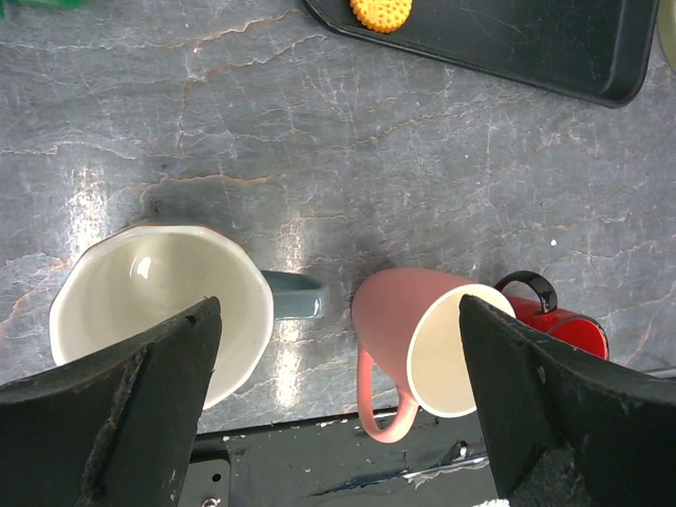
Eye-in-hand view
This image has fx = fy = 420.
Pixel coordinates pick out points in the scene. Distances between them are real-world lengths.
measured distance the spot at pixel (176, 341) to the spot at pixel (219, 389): 79 millimeters
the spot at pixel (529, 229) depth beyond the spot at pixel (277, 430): 72 millimeters
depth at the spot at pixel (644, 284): 473 millimeters
